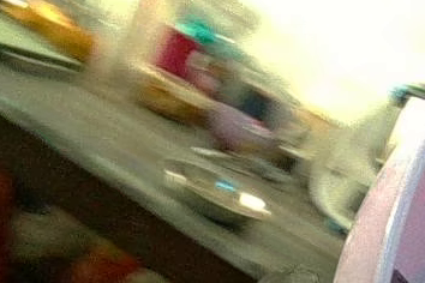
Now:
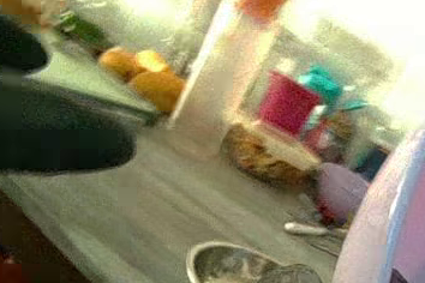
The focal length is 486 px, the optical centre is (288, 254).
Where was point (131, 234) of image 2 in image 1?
[113, 154]
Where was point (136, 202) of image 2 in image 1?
[101, 134]
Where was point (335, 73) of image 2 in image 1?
[213, 23]
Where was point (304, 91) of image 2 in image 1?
[191, 41]
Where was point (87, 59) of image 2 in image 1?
out of view
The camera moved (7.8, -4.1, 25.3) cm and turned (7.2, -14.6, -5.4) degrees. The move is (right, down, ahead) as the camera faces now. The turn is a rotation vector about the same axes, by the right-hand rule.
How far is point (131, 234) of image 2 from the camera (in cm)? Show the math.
Match in image 1: (113, 154)
Lens distortion: small
With the camera's turn undone = (113, 154) rotated by (-7.2, 14.6, 5.4) degrees = (252, 211)
Shift in x = 252 - 131 = 121 px
Pixels from centre = 252 - 288 = -36 px
Depth = (focal length * move right - pixels from centre * move ahead) / shift = (486 * 7.8 - (-36) * 25.3) / 121 = (3790.8 - (-910.8)) / 121 = 4701.6 / 121 = 38.9 cm
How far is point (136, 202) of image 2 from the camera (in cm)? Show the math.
Match in image 1: (101, 134)
Lens distortion: small
With the camera's turn undone = (101, 134) rotated by (-7.2, 14.6, 5.4) degrees = (244, 192)
Shift in x = 244 - 136 = 108 px
Pixels from centre = 244 - 288 = -44 px
Depth = (focal length * move right - pixels from centre * move ahead) / shift = (486 * 7.8 - (-44) * 25.3) / 108 = (3790.8 - (-1113.2)) / 108 = 4904 / 108 = 45.4 cm
